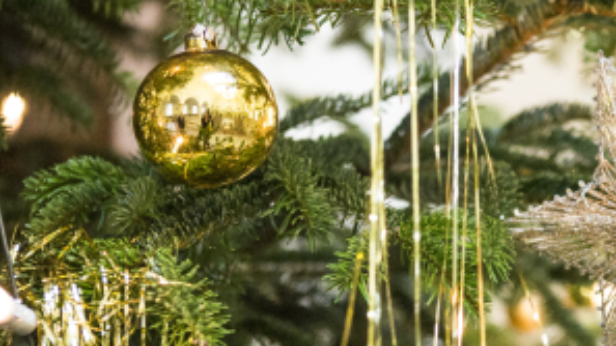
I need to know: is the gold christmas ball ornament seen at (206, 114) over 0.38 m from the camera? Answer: yep
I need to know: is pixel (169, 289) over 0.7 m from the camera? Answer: nope
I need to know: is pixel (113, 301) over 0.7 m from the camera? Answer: nope
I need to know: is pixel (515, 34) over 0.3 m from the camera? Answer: yep
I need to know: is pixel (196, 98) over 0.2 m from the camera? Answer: yep
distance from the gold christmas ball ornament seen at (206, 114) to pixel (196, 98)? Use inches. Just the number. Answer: 0.4
